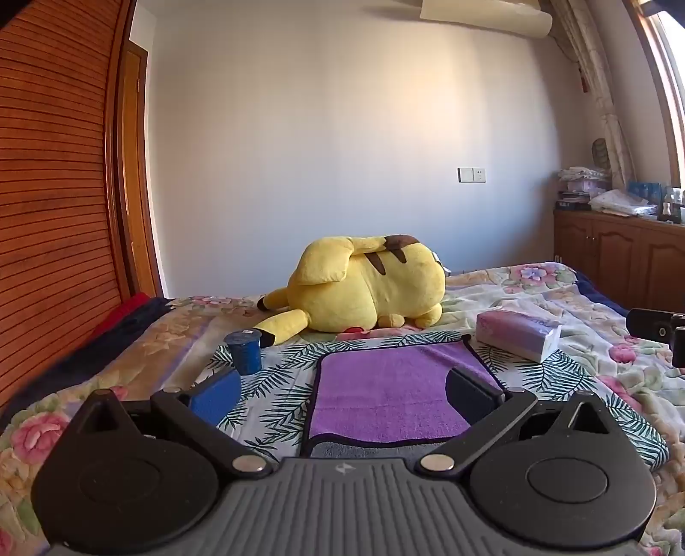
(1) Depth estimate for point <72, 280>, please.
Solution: ~57 centimeters
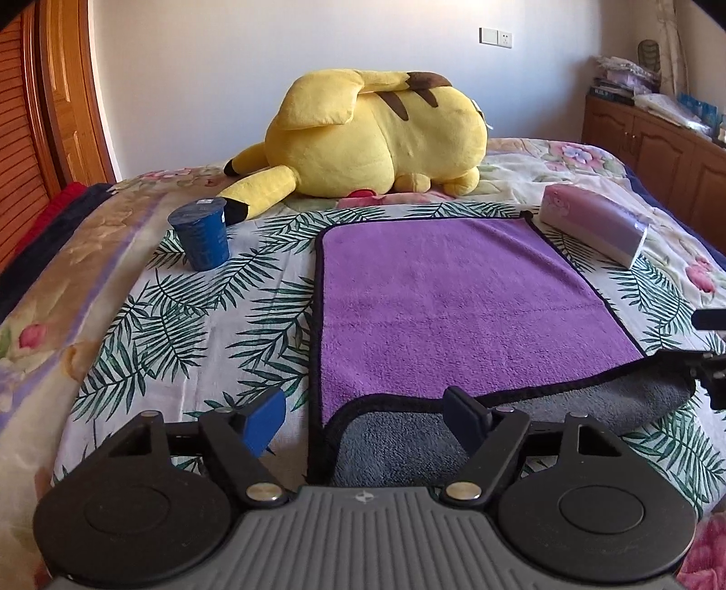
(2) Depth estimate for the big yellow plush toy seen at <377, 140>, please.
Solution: ~49 centimeters
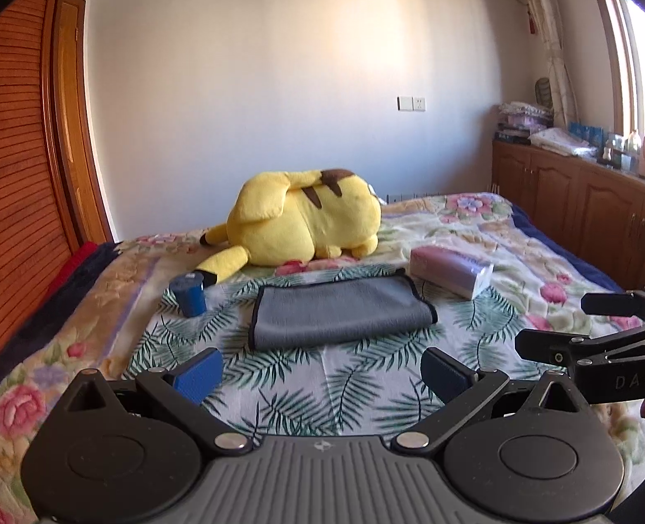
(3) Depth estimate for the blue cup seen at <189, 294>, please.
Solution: ~51 centimeters
